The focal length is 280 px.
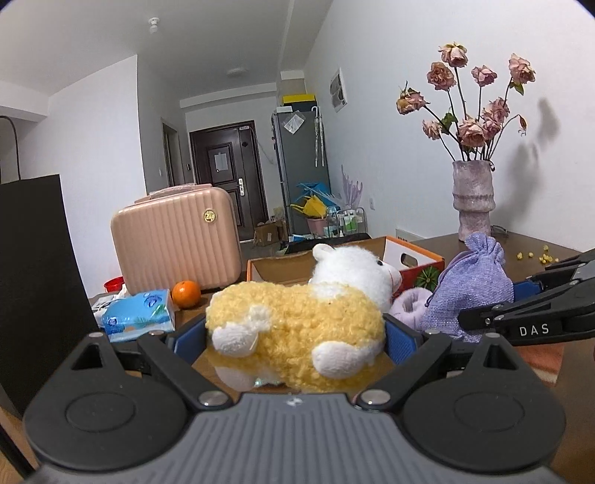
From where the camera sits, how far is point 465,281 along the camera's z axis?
0.204 meters

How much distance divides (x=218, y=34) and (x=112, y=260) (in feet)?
8.742

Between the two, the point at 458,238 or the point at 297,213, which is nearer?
the point at 458,238

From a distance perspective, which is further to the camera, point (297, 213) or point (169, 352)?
point (297, 213)

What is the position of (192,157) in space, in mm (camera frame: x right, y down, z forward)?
(-1813, -1608, 4465)

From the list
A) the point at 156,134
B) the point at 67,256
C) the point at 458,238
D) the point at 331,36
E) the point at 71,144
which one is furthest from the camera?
the point at 156,134

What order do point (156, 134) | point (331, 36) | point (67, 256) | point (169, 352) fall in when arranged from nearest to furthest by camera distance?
point (169, 352) < point (67, 256) < point (331, 36) < point (156, 134)

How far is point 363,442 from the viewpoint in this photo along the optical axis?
0.045 metres

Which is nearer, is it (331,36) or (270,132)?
(331,36)

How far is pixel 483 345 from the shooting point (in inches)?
3.03

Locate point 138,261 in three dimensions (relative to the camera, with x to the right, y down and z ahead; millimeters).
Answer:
(-365, 28, 573)

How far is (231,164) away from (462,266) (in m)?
4.797

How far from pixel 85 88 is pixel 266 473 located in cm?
361.6

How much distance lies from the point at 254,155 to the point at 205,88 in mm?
1476

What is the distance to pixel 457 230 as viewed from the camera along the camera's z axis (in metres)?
1.092

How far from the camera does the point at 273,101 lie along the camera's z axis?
434.6cm

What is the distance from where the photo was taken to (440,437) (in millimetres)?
41

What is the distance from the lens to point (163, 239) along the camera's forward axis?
57.5 centimetres

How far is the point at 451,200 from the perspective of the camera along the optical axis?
109.6 centimetres

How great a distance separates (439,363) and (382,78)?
176.7 centimetres

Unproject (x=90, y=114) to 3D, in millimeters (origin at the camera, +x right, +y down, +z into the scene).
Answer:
(-2232, -1461, 2149)

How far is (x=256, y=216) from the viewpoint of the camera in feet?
15.946

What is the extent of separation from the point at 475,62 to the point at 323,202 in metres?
2.141
